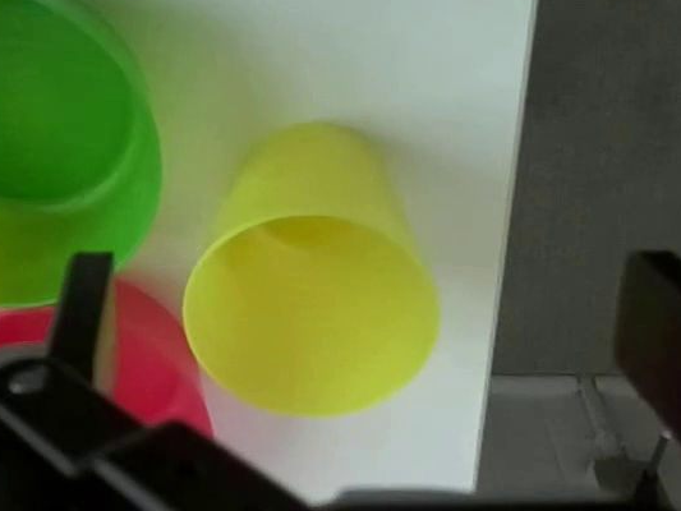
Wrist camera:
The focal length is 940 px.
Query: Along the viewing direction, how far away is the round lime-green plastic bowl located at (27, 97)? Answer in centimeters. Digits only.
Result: 33.2
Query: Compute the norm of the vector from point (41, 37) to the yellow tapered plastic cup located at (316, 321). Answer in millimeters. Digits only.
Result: 141
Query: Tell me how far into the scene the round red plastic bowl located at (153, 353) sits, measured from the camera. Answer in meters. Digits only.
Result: 0.388
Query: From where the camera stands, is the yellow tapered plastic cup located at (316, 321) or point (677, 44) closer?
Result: yellow tapered plastic cup located at (316, 321)
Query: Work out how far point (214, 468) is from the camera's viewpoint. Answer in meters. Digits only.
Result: 0.092
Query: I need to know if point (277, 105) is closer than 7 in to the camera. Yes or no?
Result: No
